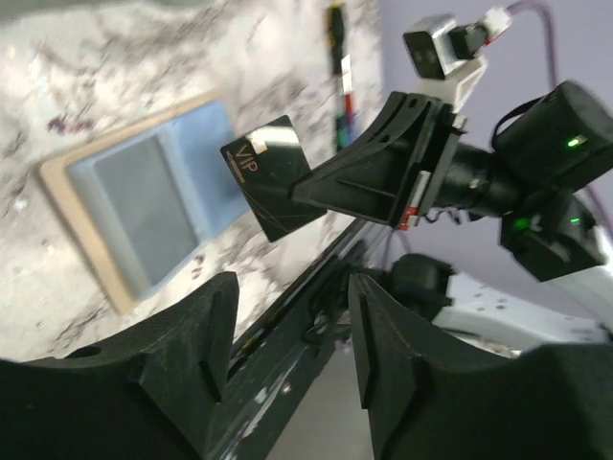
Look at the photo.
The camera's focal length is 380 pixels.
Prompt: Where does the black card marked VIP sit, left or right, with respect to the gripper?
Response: Left, that's it.

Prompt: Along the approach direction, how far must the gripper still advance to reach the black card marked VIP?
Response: 5.1 inches in the pointing direction.

